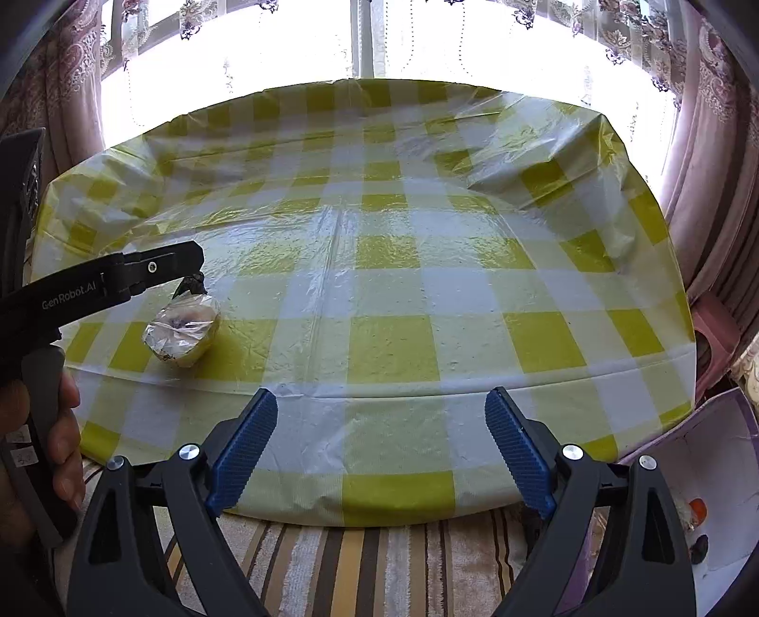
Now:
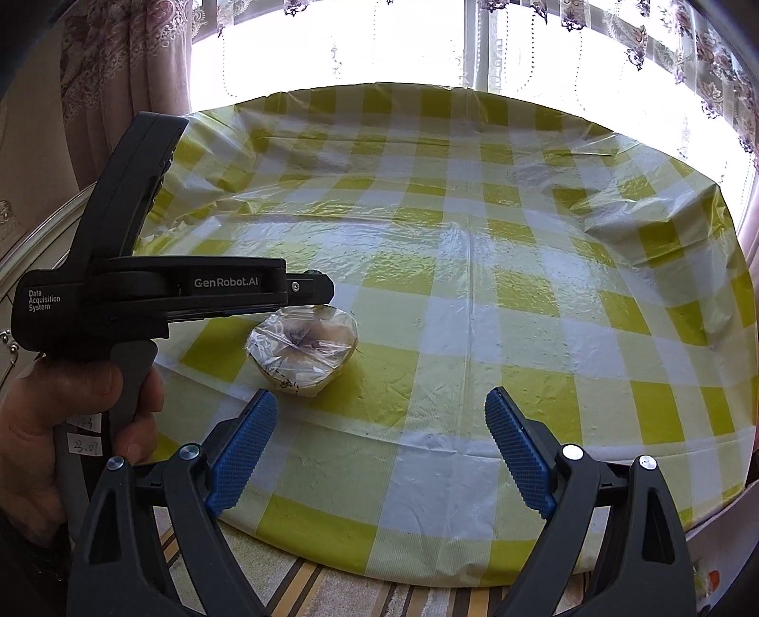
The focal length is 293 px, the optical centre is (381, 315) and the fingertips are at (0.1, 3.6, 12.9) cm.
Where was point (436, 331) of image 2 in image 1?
[294, 299]
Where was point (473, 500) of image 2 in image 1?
[321, 437]
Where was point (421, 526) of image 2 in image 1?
[278, 463]
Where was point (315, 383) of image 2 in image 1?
[186, 353]
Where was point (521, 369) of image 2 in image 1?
[371, 317]
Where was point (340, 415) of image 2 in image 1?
[215, 379]
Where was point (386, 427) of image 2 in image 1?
[249, 383]
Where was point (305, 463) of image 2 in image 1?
[192, 422]
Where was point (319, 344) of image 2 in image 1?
[190, 324]
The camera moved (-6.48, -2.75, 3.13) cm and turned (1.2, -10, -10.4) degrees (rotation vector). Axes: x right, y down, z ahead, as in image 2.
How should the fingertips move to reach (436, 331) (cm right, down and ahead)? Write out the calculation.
Same point in image 1: (294, 299)
Lens distortion: small
Corrected for the turn = (294, 299) rotated by (-1.2, 10, 10.4) degrees = (351, 295)
Parallax in x = 351 − 436 = -85 px
Pixels from centre = 351 − 381 = -30 px
Depth = (focal length × move right − pixels from centre × move ahead) ÷ parallax = (293 × (-6.48) − (-30) × 3.13) ÷ (-85) = (-1898.64 − (-93.9)) ÷ (-85) = -1804.74 ÷ (-85) = 21.2 cm
Right of the camera = (x − centre x) × depth ÷ focal length = (436 − 381) × 21.2 ÷ 293 = 4.0 cm
Down from the camera = (y − centre y) × depth ÷ focal length = (331 − 315) × 21.2 ÷ 293 = 1.2 cm
Offset = (right, down, depth) − fingertips = (4.0, 1.2, 21.2) − (0.1, 3.6, 12.9) = (3.9, -2.4, 8.3) cm
Is that point where the fingertips would close? no
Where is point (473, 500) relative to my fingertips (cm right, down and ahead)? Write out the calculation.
Same point in image 1: (321, 437)
Lens distortion: too large to triangulate
Depth ≈ 12.0 cm
Right of the camera ≈ 4.6 cm
Down from the camera ≈ 9.3 cm
Offset = (right, down, depth) − fingertips = (4.6, 9.3, 12.0) − (0.1, 3.6, 12.9) = (4.5, 5.7, -0.9) cm
Is that point where the fingertips would close? no
